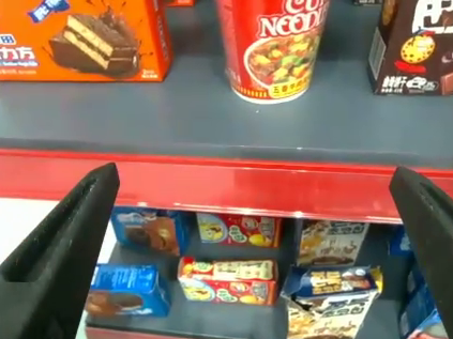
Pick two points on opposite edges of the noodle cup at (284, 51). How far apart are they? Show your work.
Real size ≈ 6.6 cm
Opposite edges: (225, 51), (317, 51)
Size in the image = 317 - 225 = 92 px
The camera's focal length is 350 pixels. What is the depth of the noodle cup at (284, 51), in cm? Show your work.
Depth = focal length × real size / size in the image = 350 × 6.6 / 92 = 25.1 cm
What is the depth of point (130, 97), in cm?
29.1
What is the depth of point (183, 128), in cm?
26.0
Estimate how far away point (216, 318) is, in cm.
55.6
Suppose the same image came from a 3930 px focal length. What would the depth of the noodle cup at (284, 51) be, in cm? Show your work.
Depth = focal length × real size / size in the image = 3930 × 6.6 / 92 = 281.9 cm
